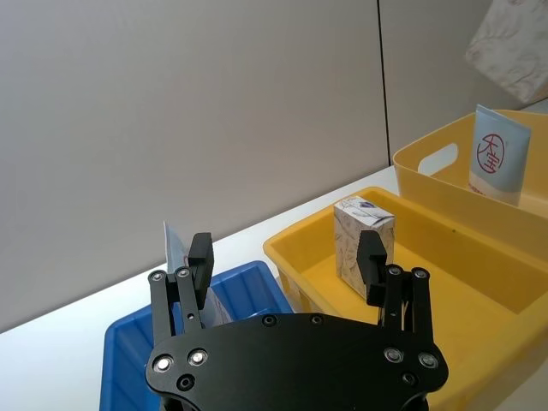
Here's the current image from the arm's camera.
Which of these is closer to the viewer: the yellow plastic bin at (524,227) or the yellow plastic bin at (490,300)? the yellow plastic bin at (524,227)
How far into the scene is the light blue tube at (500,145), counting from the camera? approx. 11.5 in
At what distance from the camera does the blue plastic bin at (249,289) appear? approx. 15.2 in
